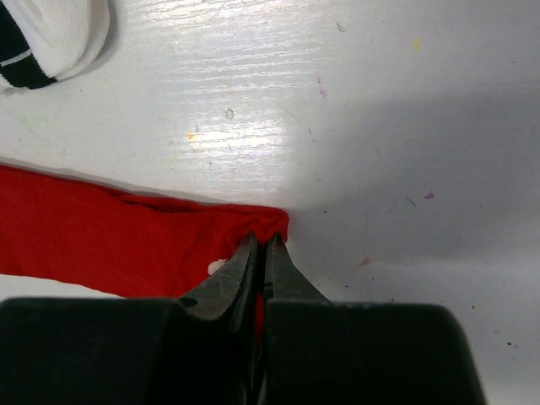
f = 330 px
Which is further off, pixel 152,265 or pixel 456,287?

Pixel 152,265 is more distant.

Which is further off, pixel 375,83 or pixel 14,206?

Pixel 14,206 is more distant.

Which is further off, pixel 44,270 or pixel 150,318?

Pixel 44,270 is more distant.

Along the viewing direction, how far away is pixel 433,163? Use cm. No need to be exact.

It's about 12 cm away.

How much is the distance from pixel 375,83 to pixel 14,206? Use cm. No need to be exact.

20 cm or so.

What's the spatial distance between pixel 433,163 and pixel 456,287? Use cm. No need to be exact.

roughly 6 cm

